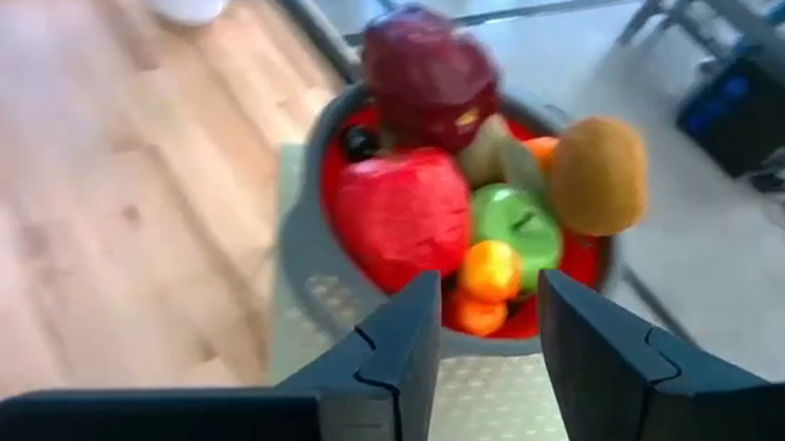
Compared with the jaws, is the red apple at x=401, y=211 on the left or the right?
Left.
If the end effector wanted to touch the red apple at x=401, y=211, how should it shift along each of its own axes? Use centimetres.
Left 3.6 centimeters, then down 2.1 centimeters, then forward 11.3 centimeters.
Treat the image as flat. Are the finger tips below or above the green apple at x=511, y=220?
Below.
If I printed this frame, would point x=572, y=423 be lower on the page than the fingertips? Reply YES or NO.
YES.
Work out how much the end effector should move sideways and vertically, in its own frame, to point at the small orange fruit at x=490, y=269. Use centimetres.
Right 0.8 centimeters, then down 5.7 centimeters.
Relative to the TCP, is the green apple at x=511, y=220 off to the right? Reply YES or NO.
YES.
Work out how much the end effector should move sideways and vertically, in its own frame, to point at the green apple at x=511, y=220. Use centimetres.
Right 2.4 centimeters, then down 4.7 centimeters.
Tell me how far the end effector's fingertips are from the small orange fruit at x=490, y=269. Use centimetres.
13.7 centimeters.
